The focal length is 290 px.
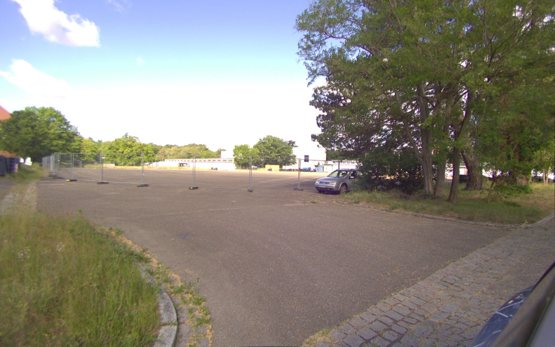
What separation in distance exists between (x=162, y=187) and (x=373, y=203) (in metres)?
12.4

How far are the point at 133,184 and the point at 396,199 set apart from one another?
16.3 m

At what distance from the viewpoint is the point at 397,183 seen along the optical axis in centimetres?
1424

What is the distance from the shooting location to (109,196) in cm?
1255

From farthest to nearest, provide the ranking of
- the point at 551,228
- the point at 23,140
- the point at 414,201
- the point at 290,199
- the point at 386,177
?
the point at 23,140 > the point at 386,177 > the point at 290,199 > the point at 414,201 > the point at 551,228

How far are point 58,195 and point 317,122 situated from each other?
17714 millimetres

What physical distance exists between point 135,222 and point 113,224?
19.6 inches

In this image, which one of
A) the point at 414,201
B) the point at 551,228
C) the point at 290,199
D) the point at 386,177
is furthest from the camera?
the point at 386,177

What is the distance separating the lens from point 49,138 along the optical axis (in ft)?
246

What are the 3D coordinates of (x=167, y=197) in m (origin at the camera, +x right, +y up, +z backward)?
(-4.63, -1.15, -12.45)

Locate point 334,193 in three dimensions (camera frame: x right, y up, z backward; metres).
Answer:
(3.51, -1.28, -16.72)

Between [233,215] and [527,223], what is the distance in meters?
8.75

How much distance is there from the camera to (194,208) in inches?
383

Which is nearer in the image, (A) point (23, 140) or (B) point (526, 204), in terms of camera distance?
(B) point (526, 204)

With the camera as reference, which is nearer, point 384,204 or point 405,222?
point 405,222

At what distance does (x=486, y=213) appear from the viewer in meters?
9.04

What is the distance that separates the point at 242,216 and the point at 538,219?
9347 millimetres

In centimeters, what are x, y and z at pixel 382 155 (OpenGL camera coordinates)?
(517, 68, -1360)

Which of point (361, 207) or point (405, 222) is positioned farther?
point (361, 207)

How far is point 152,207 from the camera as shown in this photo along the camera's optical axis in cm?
968

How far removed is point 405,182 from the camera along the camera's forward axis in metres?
14.1

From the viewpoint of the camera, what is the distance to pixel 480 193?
598 inches

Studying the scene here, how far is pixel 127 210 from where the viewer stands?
9.05 m
